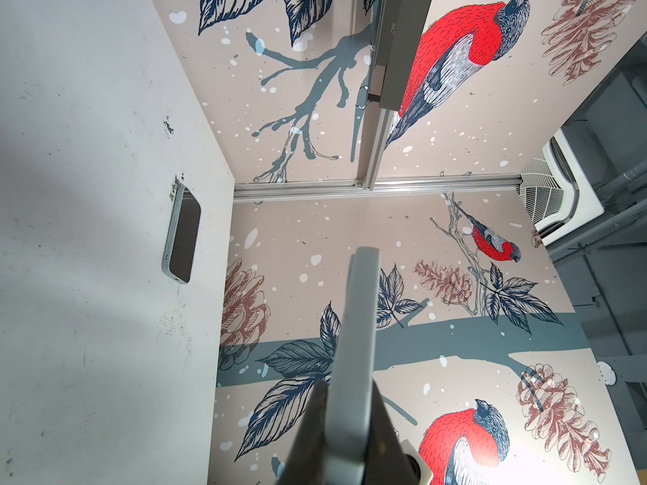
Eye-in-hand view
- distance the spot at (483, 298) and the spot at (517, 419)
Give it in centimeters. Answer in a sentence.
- distance from the spot at (483, 298) to the spot at (517, 419) is roughly 27.0 centimeters
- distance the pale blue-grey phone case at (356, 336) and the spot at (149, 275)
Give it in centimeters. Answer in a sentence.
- distance from the pale blue-grey phone case at (356, 336) to the spot at (149, 275) is roughly 40.8 centimeters
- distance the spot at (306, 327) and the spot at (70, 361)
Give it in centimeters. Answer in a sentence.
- distance from the spot at (306, 327) to the spot at (70, 361) is roughly 49.8 centimeters
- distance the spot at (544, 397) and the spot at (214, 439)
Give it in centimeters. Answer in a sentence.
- distance from the spot at (544, 397) to the spot at (214, 439) is roughly 78.4 centimeters
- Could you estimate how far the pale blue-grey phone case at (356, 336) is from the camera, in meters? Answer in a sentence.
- The distance from the camera to the pale blue-grey phone case at (356, 336) is 0.079 meters.
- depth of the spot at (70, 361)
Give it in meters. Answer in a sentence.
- From the viewpoint of this photo, the spot at (70, 361) is 0.275 meters away.
